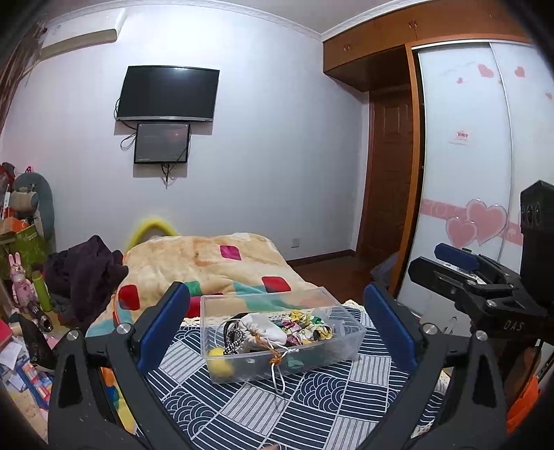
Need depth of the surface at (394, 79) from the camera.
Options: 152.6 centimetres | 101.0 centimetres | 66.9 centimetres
152.6 centimetres
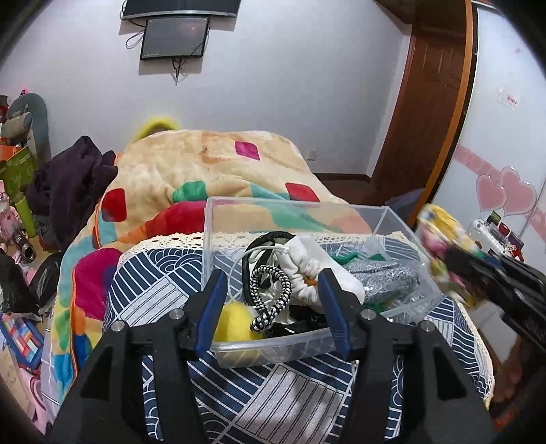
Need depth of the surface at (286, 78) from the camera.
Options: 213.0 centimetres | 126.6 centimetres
126.6 centimetres
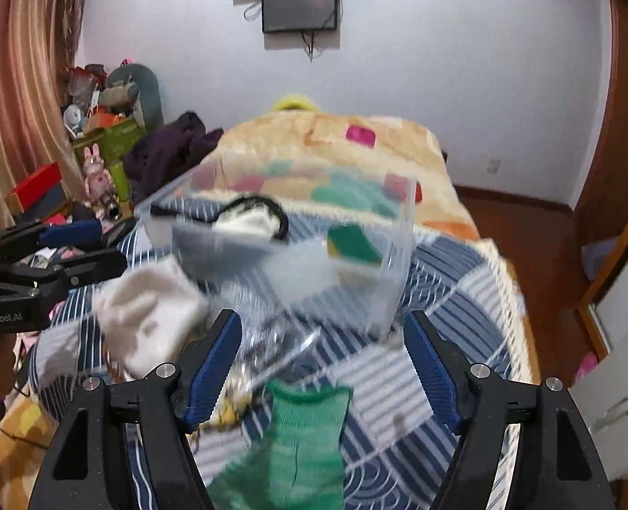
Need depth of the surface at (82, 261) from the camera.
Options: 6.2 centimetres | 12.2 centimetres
12.2 centimetres
